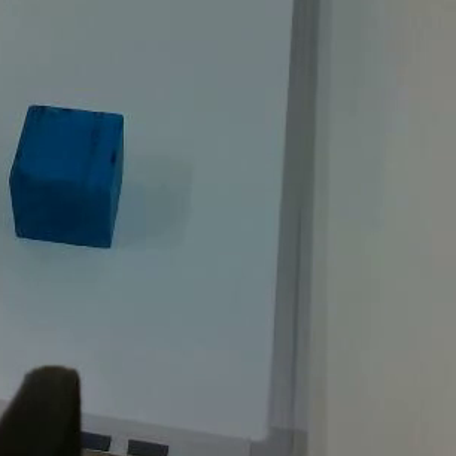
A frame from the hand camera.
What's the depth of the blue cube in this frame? 437 millimeters.
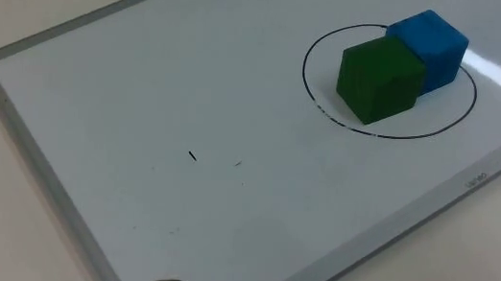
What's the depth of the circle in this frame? 538 millimeters.
